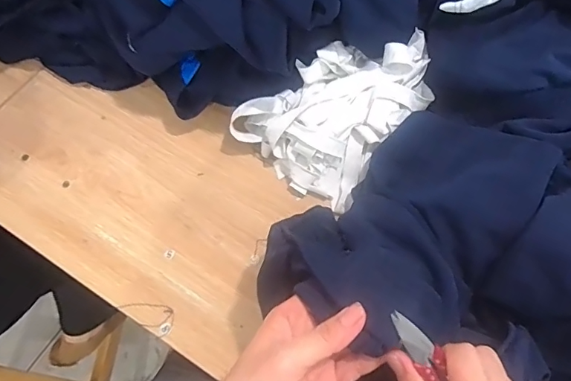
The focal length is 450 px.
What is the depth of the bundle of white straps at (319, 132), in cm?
54.3
